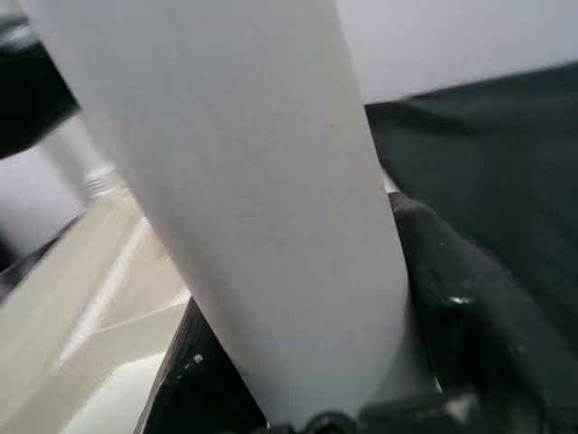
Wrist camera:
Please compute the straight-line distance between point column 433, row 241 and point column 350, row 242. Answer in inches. 0.7 in or so.
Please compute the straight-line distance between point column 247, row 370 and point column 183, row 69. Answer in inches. 1.9 in or so.
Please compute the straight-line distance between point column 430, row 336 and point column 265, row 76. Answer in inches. 1.9 in or so.
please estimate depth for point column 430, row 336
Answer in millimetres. It's 59 mm away.
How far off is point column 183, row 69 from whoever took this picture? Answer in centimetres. Point column 183, row 69 sits about 5.4 cm away.
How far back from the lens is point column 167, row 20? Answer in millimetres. Its depth is about 53 mm.
